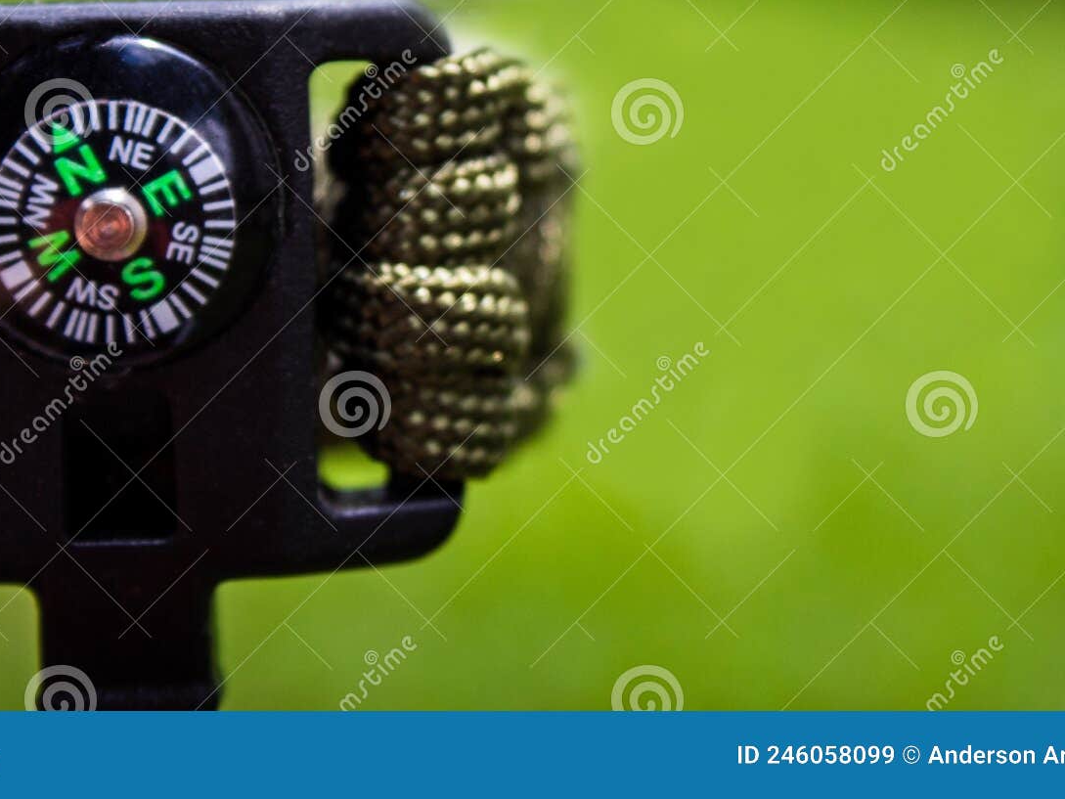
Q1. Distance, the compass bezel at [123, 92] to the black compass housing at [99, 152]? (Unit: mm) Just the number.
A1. 3

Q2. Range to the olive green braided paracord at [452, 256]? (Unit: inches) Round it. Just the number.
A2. 4

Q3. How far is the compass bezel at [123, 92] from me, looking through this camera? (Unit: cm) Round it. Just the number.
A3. 11

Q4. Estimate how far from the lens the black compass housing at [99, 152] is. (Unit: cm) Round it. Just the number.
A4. 10

